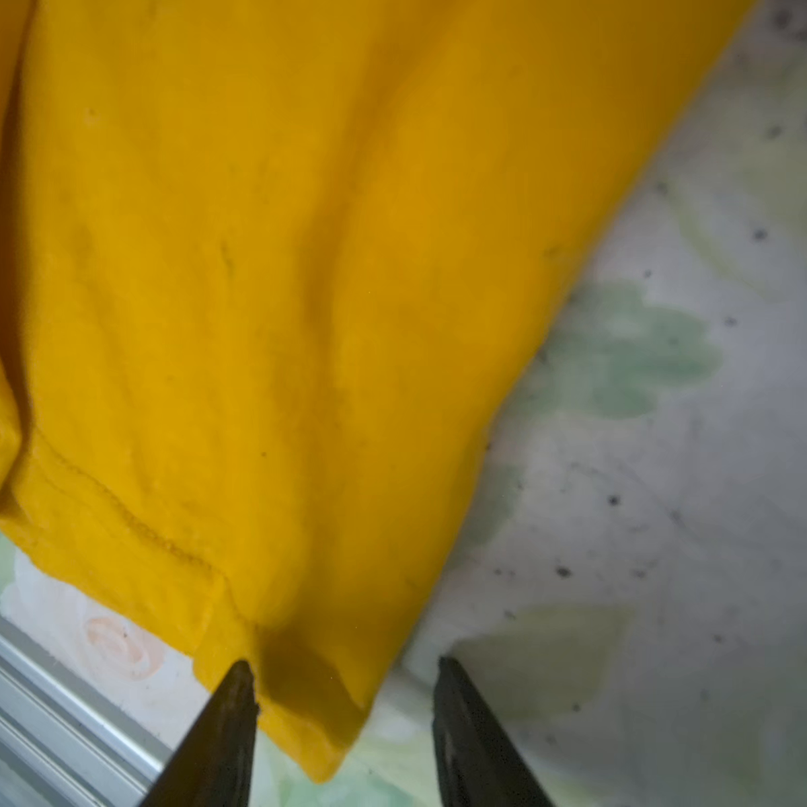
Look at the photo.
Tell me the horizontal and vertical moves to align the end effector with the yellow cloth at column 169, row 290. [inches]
1.3 inches to the left; 2.8 inches up
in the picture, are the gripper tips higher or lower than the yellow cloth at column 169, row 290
lower
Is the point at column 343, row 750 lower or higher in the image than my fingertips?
lower
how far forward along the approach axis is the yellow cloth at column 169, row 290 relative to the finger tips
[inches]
about 1.0 inches
